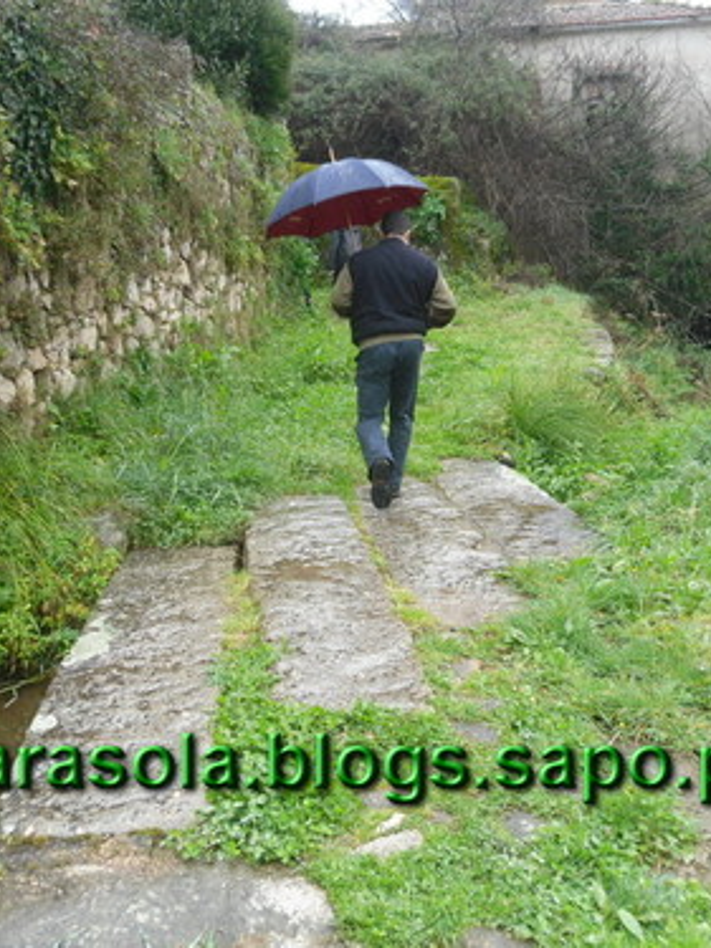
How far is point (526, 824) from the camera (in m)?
2.739
